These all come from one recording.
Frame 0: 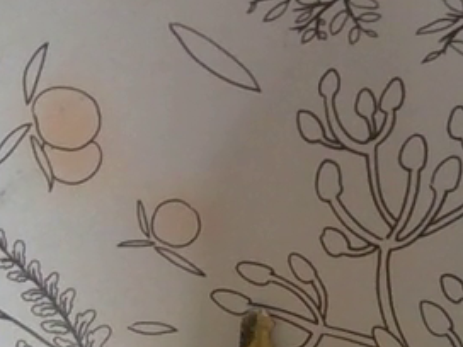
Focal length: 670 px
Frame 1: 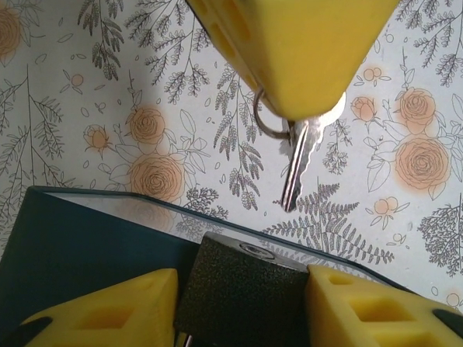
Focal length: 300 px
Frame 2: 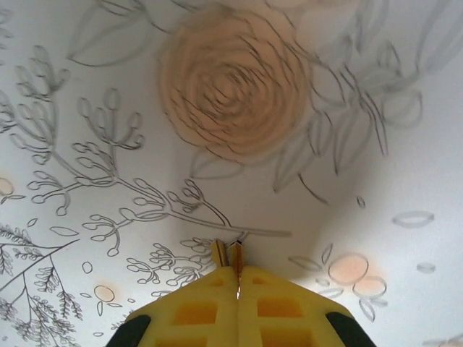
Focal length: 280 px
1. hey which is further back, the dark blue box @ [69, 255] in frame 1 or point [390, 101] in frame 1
point [390, 101] in frame 1
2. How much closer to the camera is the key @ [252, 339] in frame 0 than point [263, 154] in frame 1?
12.8cm
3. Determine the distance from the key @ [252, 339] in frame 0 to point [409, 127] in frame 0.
3.6cm
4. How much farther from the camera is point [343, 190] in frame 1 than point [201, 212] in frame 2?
12.9cm
